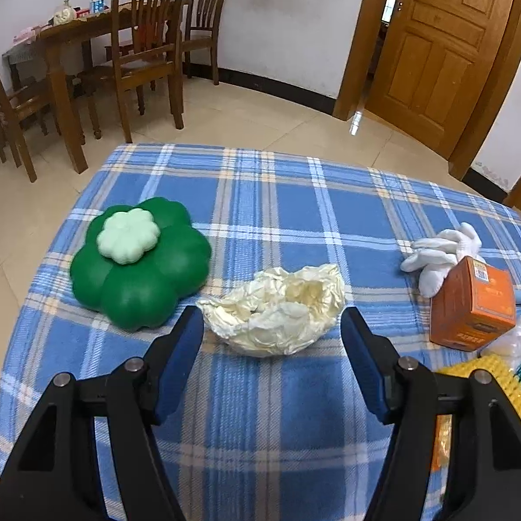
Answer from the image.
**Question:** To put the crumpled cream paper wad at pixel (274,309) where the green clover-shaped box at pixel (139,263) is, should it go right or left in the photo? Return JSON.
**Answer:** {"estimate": "left"}

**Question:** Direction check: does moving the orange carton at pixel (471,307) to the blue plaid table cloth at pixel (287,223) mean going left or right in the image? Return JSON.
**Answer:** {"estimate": "left"}

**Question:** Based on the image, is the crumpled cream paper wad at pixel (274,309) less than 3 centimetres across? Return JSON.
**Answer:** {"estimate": false}

